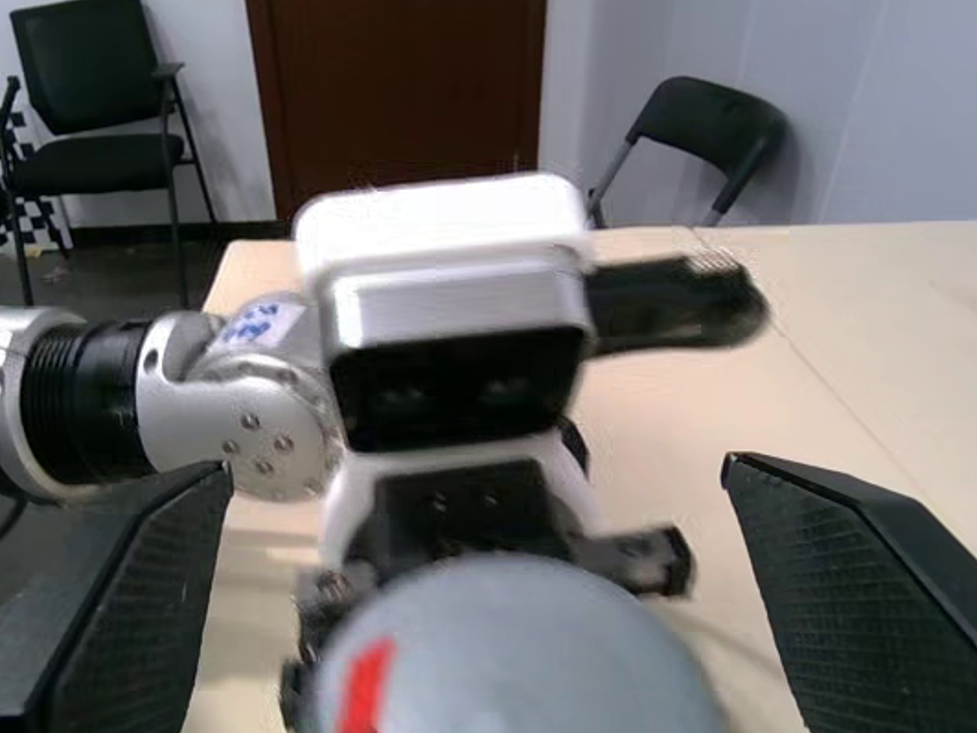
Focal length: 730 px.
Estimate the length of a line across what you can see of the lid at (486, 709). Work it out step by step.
True size ~ 5.0 cm
Opposite edges: (302, 709), (722, 709)
Apparent size = 722 - 302 = 420 px
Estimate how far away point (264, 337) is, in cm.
22.0
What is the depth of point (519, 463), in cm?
15.2
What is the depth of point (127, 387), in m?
0.226
